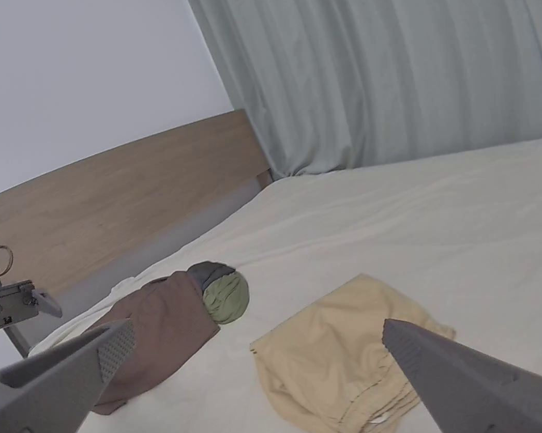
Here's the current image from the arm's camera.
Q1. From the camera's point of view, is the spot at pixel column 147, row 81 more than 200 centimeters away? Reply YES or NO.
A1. NO

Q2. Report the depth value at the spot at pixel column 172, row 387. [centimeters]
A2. 42.7 centimeters

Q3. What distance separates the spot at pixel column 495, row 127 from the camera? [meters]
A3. 0.859 meters

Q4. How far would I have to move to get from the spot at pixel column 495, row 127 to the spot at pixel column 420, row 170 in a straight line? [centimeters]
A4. 38.1 centimeters

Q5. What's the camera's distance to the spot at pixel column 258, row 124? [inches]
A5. 58.3 inches

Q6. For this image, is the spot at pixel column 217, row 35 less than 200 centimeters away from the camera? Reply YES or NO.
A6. YES

